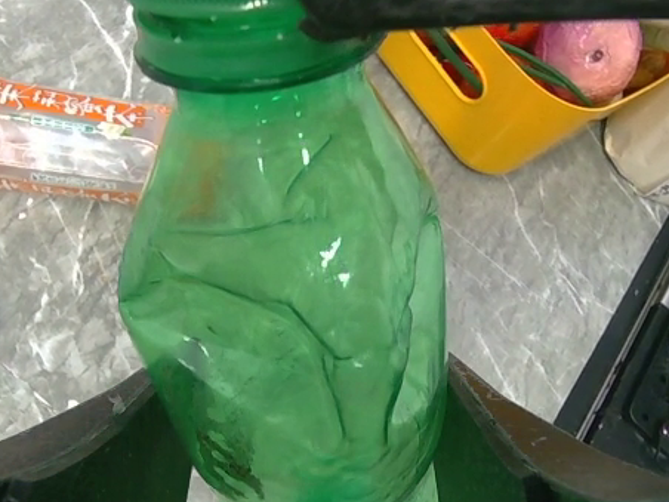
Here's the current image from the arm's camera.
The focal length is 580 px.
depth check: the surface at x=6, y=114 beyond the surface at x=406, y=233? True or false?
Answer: true
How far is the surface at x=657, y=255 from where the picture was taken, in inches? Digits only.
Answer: 20.4
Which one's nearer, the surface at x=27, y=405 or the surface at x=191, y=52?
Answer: surface at x=191, y=52
